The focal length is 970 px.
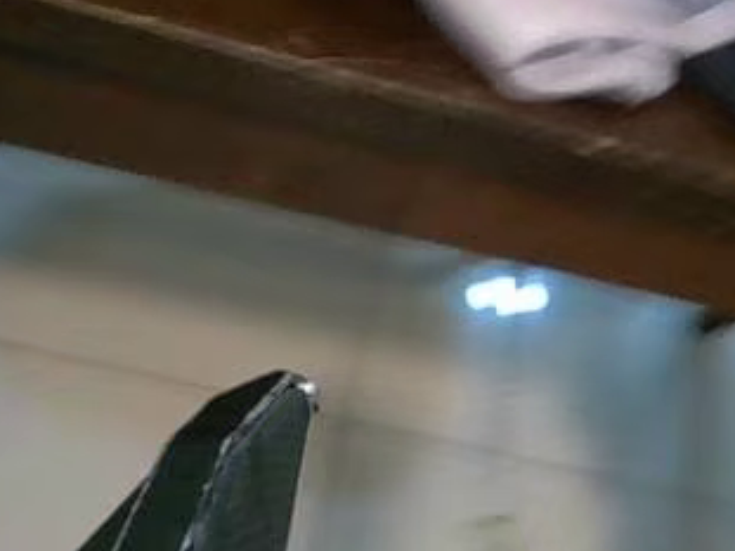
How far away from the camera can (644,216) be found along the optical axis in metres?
0.31

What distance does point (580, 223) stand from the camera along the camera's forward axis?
315 mm

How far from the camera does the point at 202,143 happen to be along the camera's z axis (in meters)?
0.32

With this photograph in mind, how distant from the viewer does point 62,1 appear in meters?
0.28

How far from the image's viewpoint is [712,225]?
304mm

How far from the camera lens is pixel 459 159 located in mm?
300

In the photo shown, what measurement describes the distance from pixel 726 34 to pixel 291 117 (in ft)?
0.51

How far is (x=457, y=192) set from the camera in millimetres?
313

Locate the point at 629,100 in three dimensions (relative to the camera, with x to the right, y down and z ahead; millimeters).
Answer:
(85, -57, 303)

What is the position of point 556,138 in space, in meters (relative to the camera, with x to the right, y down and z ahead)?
(0.057, -0.042, 0.287)

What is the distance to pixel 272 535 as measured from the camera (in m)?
0.10

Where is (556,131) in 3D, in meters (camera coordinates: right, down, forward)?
(0.057, -0.044, 0.286)

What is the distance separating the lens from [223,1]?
0.29 metres
